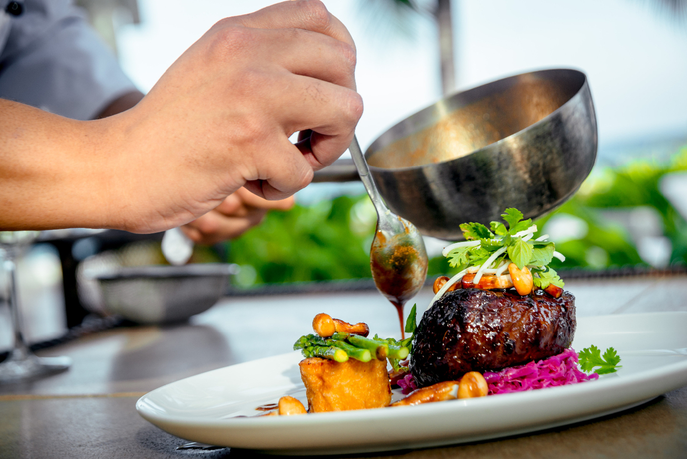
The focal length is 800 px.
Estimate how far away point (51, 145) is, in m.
0.409
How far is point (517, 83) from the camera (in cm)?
59.6
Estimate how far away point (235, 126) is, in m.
0.408
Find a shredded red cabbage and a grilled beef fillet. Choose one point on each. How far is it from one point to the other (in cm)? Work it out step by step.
Shredded red cabbage: pixel (526, 376), depth ≈ 44.2 cm
Grilled beef fillet: pixel (488, 332), depth ≈ 43.4 cm
Difference across the image ≈ 3.3 cm
Depth difference = 44.2 - 43.4 = 0.8 cm
Straight-line distance = √(difference across the image² + depth difference²) = √(3.3² + 0.8²) = 3.4 cm
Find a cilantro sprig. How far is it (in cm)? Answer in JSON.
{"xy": [506, 248], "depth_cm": 45.7}
